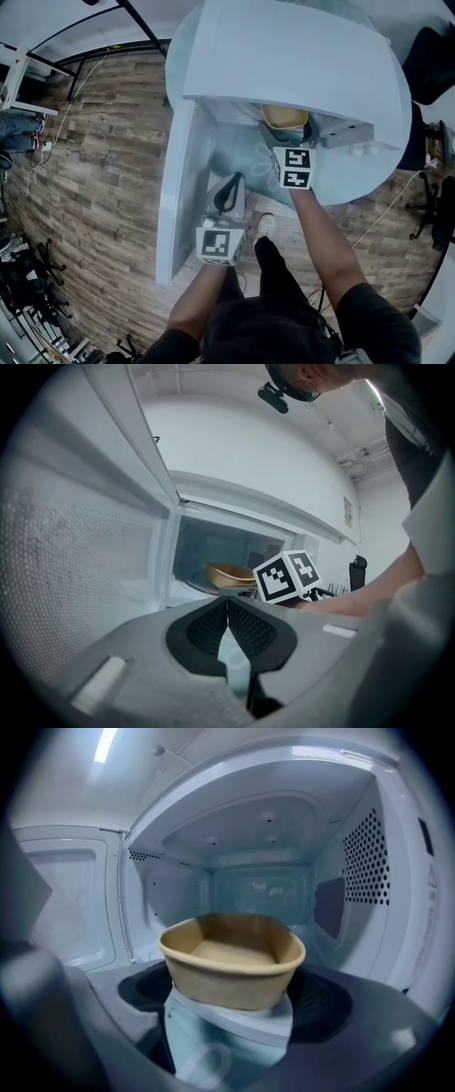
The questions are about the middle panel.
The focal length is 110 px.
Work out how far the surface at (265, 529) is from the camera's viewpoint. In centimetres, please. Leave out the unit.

26.5

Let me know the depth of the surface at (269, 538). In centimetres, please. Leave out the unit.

29.1

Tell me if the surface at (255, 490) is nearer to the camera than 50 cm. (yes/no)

no

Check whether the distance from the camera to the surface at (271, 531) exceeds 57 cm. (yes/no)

no

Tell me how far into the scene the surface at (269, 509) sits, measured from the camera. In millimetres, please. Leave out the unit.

1158

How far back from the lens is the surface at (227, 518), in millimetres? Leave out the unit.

233

